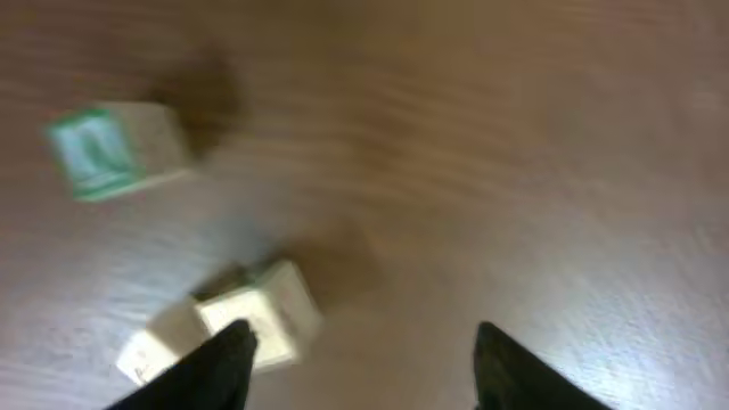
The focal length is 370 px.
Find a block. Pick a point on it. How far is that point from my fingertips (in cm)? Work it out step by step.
Where the fingertips would meet: pixel (360, 339), depth ≈ 9.5 cm
Block: pixel (117, 140), depth ≈ 13.1 cm
Forward = object depth - fingertip depth = 13.1 - 9.5 = 3.6 cm
Right of the fingertips ≈ -8.7 cm
Down from the fingertips ≈ -5.7 cm
Straight-line distance = √(forward² + right² + down²) = √(3.6² + (-8.7)² + (-5.7)²) = 11.0 cm
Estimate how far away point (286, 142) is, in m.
0.151
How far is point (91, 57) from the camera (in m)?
0.160
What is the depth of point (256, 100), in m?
0.149
